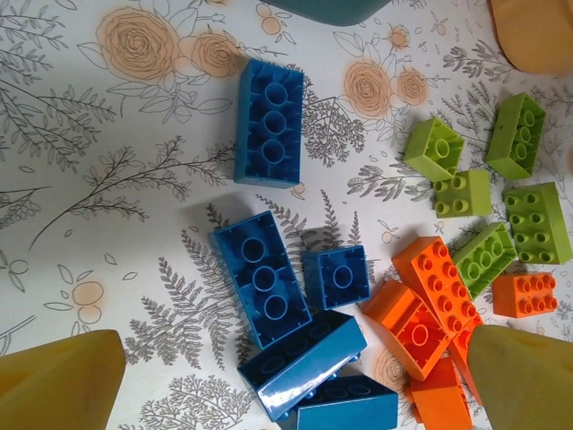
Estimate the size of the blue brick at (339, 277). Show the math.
True span ~ 3.7 cm
Edges: (305, 282), (367, 274)
Span in pixels = sqrt((367 - 305)**2 + (282 - 274)**2) = 63 px
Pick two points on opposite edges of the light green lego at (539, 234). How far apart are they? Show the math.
True span ~ 6.3 cm
Edges: (528, 187), (547, 263)
Span in pixels = sqrt((547 - 528)**2 + (263 - 187)**2) = 78 px
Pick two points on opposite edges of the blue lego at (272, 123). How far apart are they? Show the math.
True span ~ 3.5 cm
Edges: (237, 121), (300, 125)
Span in pixels = sqrt((300 - 237)**2 + (125 - 121)**2) = 63 px
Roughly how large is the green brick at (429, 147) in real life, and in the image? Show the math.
True span ~ 3.9 cm
Edges: (410, 133), (456, 166)
Span in pixels = sqrt((456 - 410)**2 + (166 - 133)**2) = 57 px
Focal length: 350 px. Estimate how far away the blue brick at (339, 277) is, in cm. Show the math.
Depth = focal length * true span / span in pixels = 350 * 3.7 / 63 = 20.6 cm
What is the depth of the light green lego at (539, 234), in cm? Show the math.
Depth = focal length * true span / span in pixels = 350 * 6.3 / 78 = 28.3 cm
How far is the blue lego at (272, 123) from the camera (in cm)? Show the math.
Depth = focal length * true span / span in pixels = 350 * 3.5 / 63 = 19.4 cm
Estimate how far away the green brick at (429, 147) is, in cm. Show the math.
Depth = focal length * true span / span in pixels = 350 * 3.9 / 57 = 23.9 cm
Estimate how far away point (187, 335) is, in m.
0.181
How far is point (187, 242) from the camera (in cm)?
18.5
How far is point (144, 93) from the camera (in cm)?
18.2
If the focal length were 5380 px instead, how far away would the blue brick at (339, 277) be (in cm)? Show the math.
Depth = focal length * true span / span in pixels = 5380 * 3.7 / 63 = 316.0 cm
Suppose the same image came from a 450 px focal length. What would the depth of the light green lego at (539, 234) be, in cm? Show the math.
Depth = focal length * true span / span in pixels = 450 * 6.3 / 78 = 36.3 cm
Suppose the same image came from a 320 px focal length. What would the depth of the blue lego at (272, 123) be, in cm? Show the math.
Depth = focal length * true span / span in pixels = 320 * 3.5 / 63 = 17.8 cm
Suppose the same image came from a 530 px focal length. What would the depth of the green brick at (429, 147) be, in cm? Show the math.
Depth = focal length * true span / span in pixels = 530 * 3.9 / 57 = 36.3 cm
